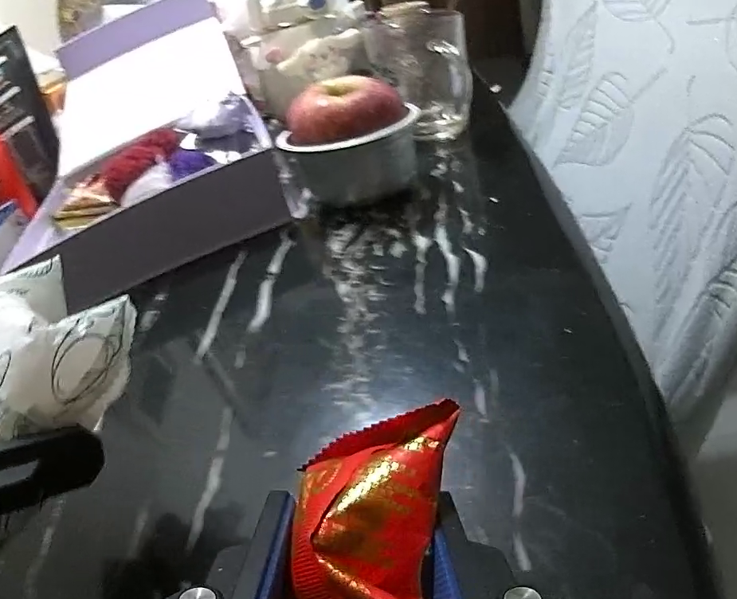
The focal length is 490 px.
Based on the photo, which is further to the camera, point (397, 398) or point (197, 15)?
point (197, 15)

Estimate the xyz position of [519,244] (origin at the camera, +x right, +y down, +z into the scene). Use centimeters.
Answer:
(8.6, -3.3, 27.2)

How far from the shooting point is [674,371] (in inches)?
12.08

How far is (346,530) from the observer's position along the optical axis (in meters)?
0.091

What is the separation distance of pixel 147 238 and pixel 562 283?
266 millimetres

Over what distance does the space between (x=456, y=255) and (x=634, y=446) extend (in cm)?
14.8

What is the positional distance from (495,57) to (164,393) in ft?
13.290

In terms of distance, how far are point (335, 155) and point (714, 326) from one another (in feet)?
0.903

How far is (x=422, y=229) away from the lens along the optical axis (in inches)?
11.92

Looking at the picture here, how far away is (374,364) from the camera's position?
22.1cm

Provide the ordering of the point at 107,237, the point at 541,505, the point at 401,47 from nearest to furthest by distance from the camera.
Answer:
the point at 541,505
the point at 107,237
the point at 401,47

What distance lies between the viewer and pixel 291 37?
45.7 centimetres

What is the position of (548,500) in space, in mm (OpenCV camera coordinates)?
(63, 68, 152)

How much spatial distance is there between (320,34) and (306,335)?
0.375 m

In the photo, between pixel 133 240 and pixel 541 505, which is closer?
pixel 541 505

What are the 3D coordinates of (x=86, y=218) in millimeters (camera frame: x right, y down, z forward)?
(-264, -86, 408)

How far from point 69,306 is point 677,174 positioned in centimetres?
46.9

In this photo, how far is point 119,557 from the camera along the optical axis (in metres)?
0.163

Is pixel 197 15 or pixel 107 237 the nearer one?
pixel 107 237

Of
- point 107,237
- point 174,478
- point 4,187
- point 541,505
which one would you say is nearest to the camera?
point 541,505

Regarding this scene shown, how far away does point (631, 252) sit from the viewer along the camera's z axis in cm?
36.6

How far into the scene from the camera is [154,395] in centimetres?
23.5

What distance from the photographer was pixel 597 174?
422 millimetres
